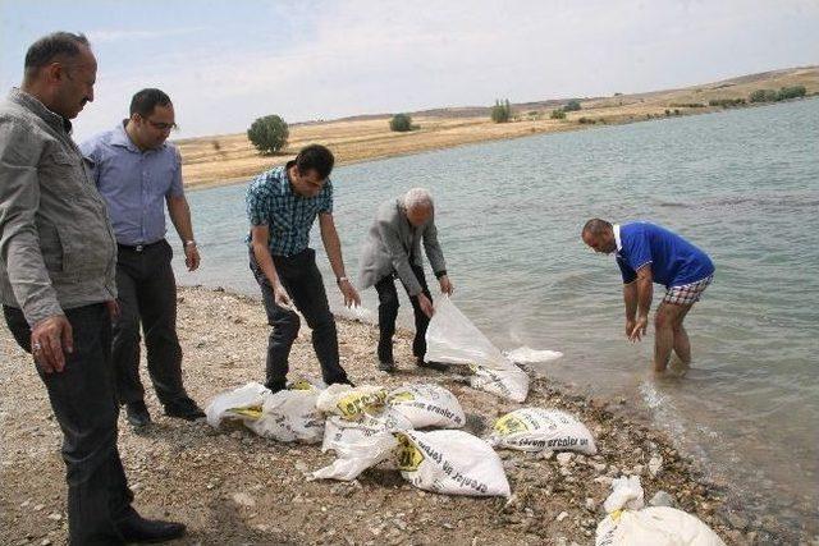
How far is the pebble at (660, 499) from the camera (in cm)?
353.7
